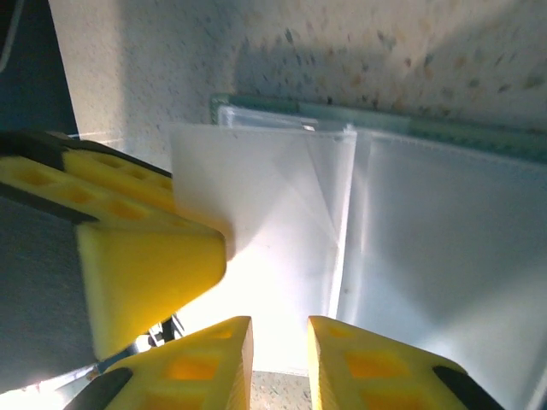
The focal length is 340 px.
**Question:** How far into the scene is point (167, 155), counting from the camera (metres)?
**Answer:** Maybe 0.241 metres.

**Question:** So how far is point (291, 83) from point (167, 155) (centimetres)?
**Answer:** I get 14.5 centimetres.

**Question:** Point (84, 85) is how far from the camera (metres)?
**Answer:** It's 0.423 metres away.

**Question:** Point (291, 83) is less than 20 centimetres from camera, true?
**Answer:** yes

